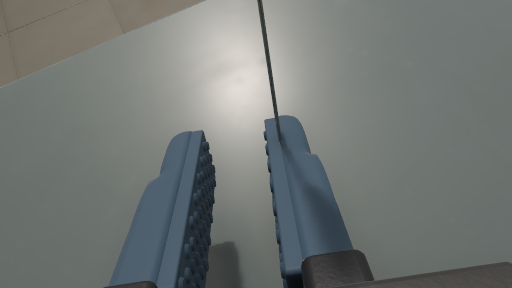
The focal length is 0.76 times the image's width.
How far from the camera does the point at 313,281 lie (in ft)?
0.193

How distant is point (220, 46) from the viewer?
0.591ft

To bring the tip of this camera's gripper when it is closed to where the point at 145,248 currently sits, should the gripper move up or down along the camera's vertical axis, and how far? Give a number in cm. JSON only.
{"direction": "down", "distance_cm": 1.8}

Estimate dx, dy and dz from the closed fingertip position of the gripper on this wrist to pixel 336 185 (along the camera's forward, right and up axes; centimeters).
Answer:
(1.7, 3.4, -1.3)

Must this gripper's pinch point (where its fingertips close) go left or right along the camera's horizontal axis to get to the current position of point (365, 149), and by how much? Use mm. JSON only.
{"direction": "right", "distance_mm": 46}

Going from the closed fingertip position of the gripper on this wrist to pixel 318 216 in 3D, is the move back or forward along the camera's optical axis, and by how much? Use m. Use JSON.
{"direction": "back", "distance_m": 0.048}

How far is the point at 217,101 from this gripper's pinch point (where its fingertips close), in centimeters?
4.8

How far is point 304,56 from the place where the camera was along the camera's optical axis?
6.72 inches

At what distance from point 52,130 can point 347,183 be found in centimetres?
12.4

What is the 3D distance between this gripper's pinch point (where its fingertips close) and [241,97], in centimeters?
4.7

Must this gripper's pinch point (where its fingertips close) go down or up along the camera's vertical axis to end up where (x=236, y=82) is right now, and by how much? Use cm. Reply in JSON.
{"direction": "up", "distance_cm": 2.8}

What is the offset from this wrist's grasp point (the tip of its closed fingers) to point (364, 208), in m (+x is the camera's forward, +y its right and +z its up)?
(0.012, 0.042, -0.020)

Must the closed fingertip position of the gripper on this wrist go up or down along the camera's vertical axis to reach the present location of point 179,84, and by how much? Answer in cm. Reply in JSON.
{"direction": "up", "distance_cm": 2.8}

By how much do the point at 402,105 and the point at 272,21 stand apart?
0.073 m

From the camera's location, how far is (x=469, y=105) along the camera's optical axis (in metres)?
0.148

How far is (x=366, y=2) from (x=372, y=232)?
0.364 ft

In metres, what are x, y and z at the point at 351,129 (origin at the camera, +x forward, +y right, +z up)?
(0.149, 0.036, 0.006)

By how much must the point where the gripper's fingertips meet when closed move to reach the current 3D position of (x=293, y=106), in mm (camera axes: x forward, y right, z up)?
(37, 20, 17)

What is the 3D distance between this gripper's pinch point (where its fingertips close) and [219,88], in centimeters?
5.4

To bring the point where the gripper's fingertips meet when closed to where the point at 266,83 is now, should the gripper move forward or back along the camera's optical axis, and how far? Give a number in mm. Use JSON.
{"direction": "forward", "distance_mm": 45}
